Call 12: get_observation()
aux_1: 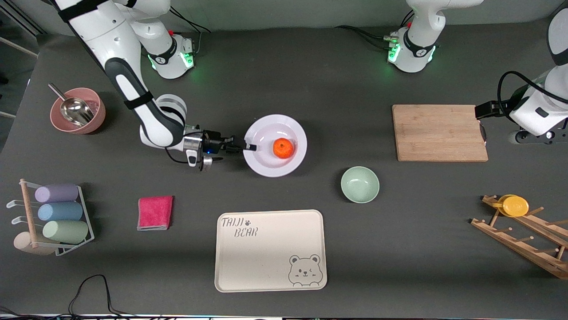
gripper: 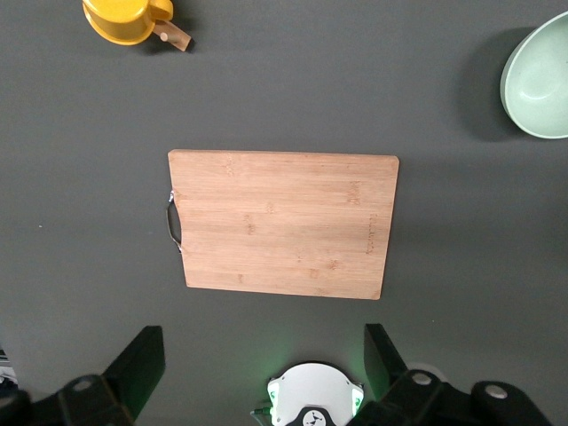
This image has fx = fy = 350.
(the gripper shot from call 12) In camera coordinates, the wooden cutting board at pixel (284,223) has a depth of 52.8 centimetres.
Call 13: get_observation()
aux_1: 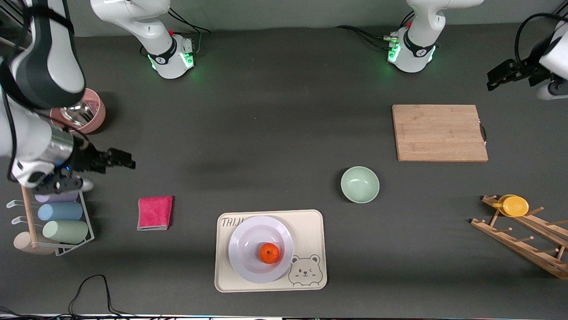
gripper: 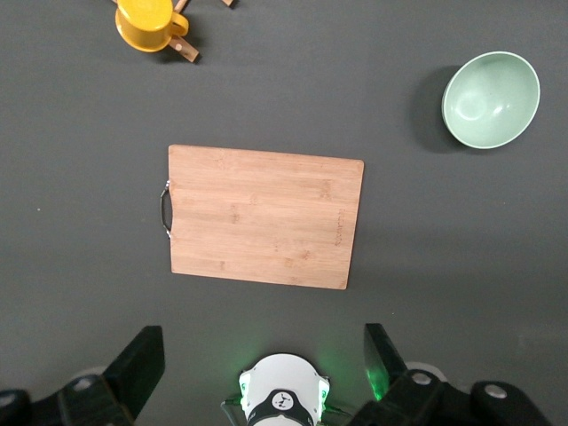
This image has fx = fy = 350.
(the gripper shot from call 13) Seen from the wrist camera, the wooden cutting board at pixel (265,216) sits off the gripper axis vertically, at 2.5 centimetres up.
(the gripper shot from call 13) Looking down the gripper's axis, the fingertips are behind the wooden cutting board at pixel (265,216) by 44.4 centimetres.
